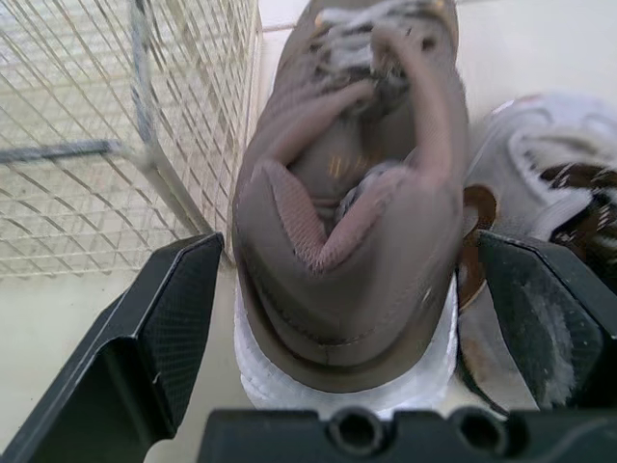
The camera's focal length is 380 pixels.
**Question:** From the surface at (389, 388), how far is the surface at (312, 232) (centimeters)?
**Answer:** Around 4.3cm

**Question:** is the surface at (269, 378) behind the surface at (78, 310) depth-wise
**Answer:** Nope

**Question:** is the surface at (312, 232) closer than 3.7cm to the camera
**Answer:** Nope

**Question:** distance camera the surface at (216, 434)
Answer in centimeters.
**Answer:** Around 4.8cm

**Question:** Give me the depth of the surface at (389, 388). Answer in centimeters.
**Answer:** Around 8.9cm

